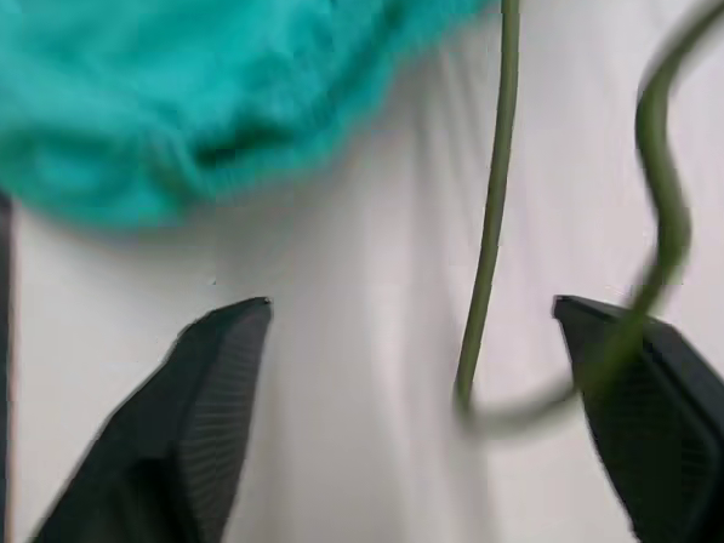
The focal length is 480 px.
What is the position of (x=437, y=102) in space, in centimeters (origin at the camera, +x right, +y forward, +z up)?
(2.7, 16.7, 5.9)

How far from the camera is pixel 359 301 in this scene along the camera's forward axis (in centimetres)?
14.9

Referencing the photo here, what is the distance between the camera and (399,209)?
0.523ft

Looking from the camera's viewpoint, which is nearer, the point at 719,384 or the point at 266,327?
the point at 719,384

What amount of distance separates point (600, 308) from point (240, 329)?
0.209ft

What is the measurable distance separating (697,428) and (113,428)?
0.075 m

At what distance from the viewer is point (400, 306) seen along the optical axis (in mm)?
155

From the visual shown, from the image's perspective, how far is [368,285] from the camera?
0.152 metres

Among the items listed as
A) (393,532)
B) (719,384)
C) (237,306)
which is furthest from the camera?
(393,532)

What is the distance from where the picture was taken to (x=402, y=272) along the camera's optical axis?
15.7 centimetres

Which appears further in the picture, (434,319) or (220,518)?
(434,319)

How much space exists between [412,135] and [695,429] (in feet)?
0.411

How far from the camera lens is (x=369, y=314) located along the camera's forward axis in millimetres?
151

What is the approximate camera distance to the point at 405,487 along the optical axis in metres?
0.149

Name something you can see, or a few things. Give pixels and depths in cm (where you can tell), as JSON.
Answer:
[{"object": "shorts", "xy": [191, 84]}, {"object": "pale table", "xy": [348, 339], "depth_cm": 14.6}, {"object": "wire hanger", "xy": [492, 206]}]

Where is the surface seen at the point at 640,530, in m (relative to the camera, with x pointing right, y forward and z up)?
(0.042, 0.071, -0.039)

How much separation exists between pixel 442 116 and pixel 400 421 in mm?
104

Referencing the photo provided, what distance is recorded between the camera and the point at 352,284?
149mm
